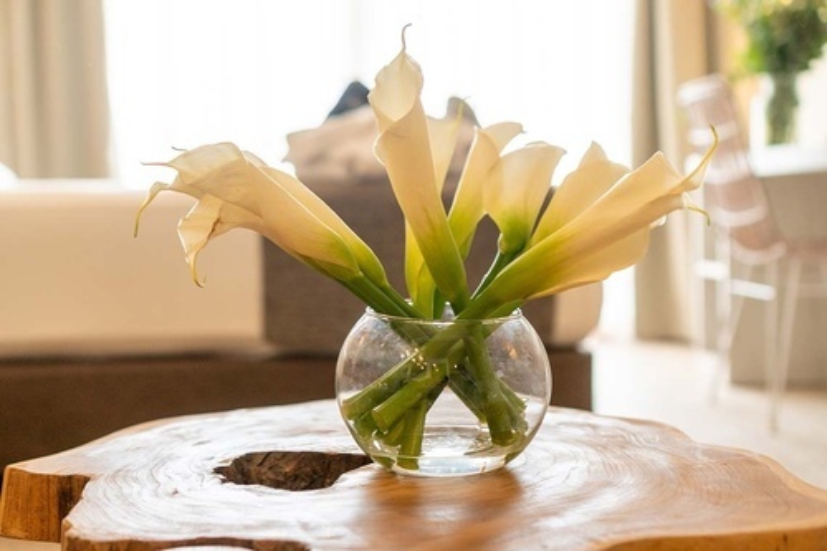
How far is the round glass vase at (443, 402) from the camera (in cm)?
110.5
